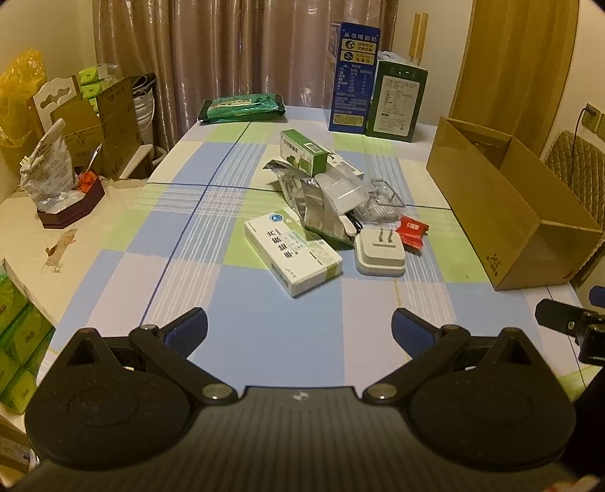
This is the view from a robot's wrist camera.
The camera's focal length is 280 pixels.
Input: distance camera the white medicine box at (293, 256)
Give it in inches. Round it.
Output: 13 in.
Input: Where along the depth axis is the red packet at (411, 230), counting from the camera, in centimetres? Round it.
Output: 39 cm.
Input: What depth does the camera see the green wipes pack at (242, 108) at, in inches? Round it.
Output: 26 in.
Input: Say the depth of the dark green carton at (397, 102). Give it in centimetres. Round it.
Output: 59 cm.
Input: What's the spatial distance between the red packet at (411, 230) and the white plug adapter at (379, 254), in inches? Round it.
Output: 3 in.
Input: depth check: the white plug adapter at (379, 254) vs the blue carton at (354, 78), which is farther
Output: The blue carton.
